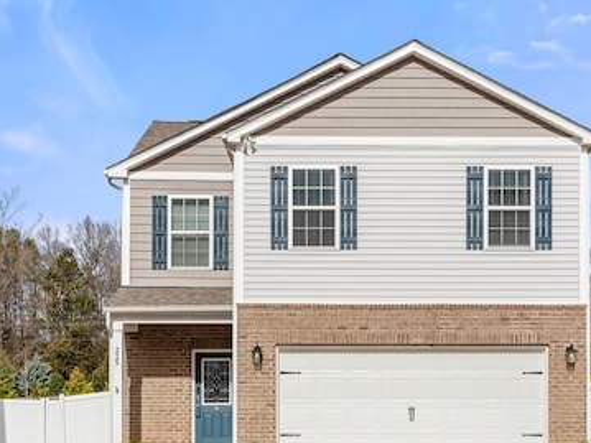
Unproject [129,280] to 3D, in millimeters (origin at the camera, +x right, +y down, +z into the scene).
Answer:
(-3279, 1172, 16972)

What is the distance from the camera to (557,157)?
14979mm

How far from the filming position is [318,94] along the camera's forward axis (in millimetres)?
15151

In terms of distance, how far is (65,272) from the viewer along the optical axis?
4101 cm

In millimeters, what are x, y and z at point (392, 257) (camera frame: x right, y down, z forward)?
(1697, 633, 14915)

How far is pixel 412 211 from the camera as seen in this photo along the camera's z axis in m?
15.0

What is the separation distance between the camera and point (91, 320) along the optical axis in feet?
135

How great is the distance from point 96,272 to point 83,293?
5.15 metres

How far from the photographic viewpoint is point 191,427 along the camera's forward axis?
16.7m

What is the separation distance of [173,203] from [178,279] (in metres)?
1.54

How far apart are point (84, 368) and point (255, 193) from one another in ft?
90.4

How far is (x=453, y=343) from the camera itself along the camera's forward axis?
581 inches

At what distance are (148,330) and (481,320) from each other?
652 centimetres

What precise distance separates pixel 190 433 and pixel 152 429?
740 mm

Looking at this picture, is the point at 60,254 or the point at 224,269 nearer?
the point at 224,269

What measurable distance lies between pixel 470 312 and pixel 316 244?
2907 millimetres

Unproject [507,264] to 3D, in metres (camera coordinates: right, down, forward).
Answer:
(3.69, 0.74, 14.79)

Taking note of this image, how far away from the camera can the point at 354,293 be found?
14.9 meters

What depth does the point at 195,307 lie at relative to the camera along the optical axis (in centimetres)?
1562

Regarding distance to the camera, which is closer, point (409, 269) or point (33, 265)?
point (409, 269)
